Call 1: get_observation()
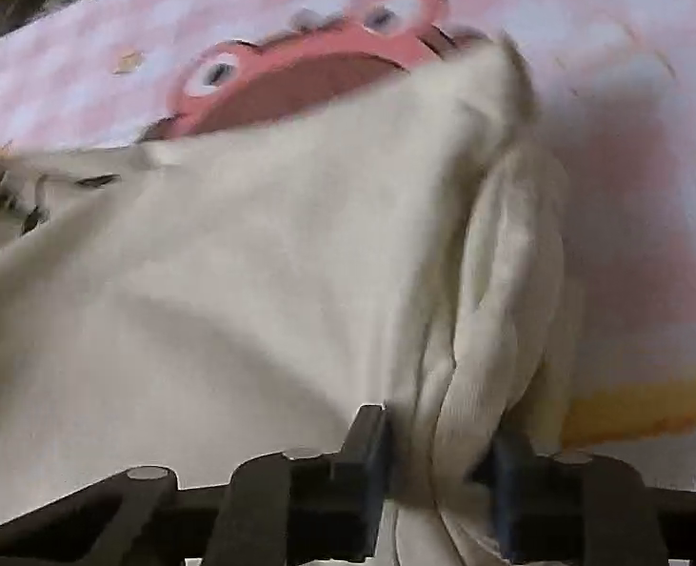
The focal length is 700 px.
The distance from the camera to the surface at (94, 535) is 0.082 metres.
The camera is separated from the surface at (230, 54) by 0.342 metres.
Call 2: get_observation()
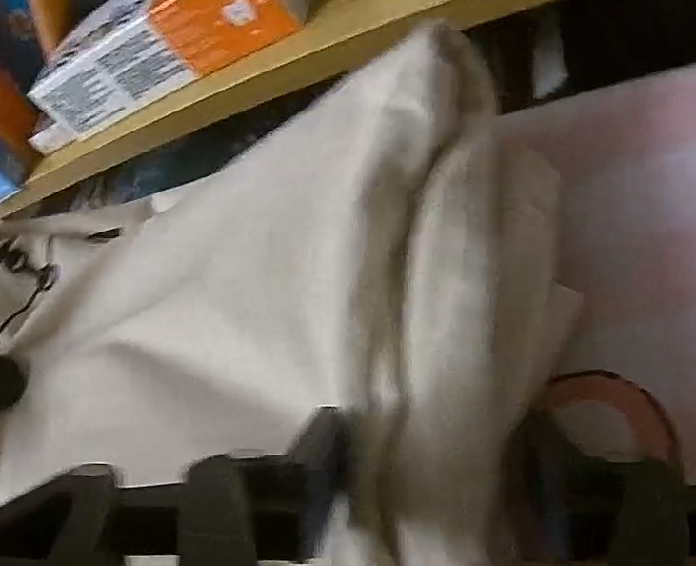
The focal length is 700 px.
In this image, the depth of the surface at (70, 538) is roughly 0.073 metres.
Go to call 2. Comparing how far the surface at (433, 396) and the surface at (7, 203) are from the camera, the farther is the surface at (7, 203).
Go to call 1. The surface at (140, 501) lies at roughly 0.085 metres from the camera.
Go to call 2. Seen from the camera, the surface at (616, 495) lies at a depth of 0.084 metres.
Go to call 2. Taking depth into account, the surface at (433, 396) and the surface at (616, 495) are 0.044 metres apart.
